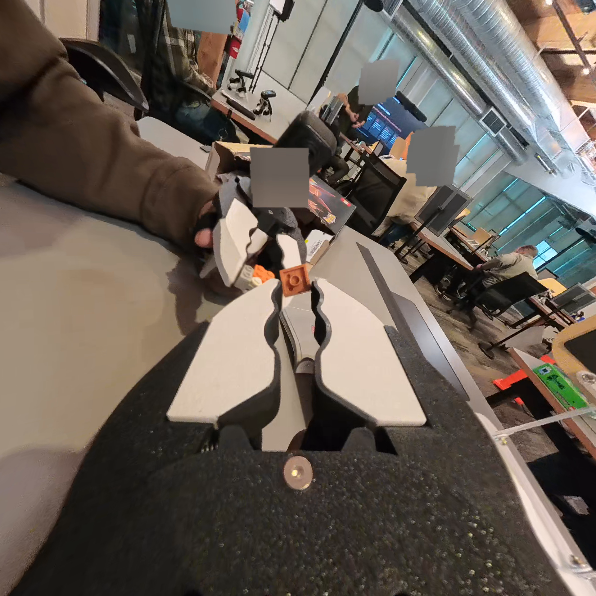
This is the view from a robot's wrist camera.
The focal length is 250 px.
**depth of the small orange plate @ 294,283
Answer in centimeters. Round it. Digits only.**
14

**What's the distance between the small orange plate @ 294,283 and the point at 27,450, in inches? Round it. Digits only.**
7

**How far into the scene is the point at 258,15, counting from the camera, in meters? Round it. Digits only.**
4.60

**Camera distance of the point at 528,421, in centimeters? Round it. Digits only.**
258

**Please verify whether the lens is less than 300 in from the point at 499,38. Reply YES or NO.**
YES

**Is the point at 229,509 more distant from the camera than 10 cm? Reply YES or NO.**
NO

